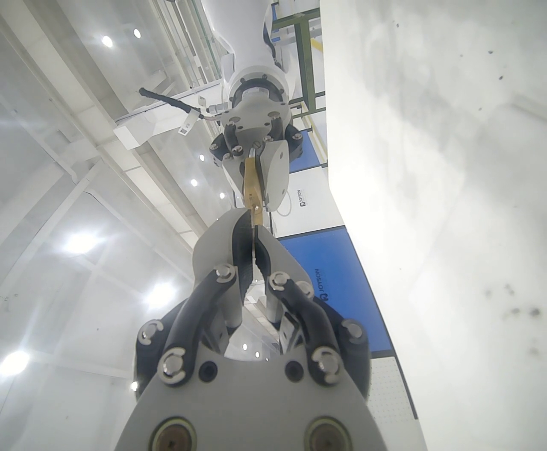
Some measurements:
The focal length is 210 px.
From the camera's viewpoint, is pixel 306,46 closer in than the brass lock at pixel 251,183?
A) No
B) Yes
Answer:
A)
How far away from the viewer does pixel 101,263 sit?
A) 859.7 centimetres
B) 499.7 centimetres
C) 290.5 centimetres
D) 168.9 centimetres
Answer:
C)
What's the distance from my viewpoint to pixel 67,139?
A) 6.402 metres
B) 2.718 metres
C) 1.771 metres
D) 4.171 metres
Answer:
B)
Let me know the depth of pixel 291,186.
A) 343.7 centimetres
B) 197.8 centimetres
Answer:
A)
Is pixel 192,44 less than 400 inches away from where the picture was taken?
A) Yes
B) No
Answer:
A)
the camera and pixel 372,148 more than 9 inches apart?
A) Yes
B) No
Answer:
A)
